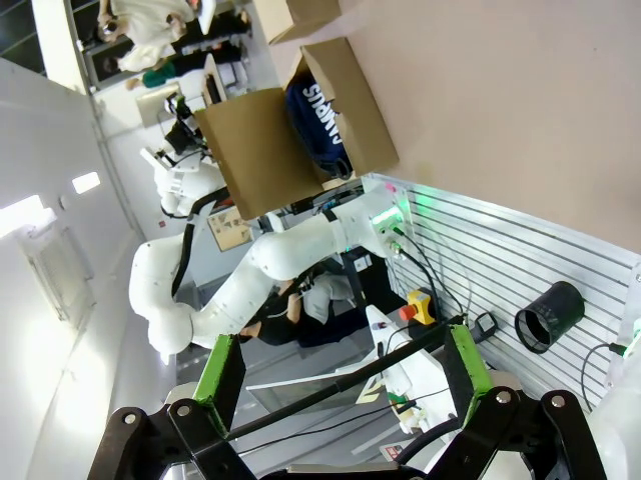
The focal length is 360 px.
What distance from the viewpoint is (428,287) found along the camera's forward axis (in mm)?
969

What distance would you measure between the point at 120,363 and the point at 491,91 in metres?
3.56

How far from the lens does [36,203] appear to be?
7.484ft

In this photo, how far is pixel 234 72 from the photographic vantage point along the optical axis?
4709 mm

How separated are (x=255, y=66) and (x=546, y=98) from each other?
4.47 m

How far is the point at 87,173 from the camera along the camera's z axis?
3.92 m

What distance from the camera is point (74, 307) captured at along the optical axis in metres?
2.45

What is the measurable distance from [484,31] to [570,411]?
36.9cm

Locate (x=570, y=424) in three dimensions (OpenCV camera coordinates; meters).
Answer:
(0.069, 0.049, 0.076)

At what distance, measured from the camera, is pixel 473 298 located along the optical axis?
791 millimetres

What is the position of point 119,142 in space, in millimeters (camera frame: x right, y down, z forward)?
(-3284, -1717, 5172)

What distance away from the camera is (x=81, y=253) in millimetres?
2920

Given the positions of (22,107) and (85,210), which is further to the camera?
(85,210)

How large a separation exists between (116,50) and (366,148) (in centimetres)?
607.3

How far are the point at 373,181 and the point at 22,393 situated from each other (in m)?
2.13

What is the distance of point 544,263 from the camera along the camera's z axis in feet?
1.76

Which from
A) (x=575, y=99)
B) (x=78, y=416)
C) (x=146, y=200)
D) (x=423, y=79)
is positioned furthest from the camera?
(x=146, y=200)

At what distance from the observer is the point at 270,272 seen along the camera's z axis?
86.6cm

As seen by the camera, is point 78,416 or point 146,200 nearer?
point 78,416

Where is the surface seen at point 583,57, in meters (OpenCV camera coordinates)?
(0.223, -0.161, 0.221)

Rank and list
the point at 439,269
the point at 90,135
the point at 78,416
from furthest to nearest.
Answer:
the point at 90,135, the point at 78,416, the point at 439,269

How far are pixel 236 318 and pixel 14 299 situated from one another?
1.89 metres

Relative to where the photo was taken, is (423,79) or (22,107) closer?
(423,79)
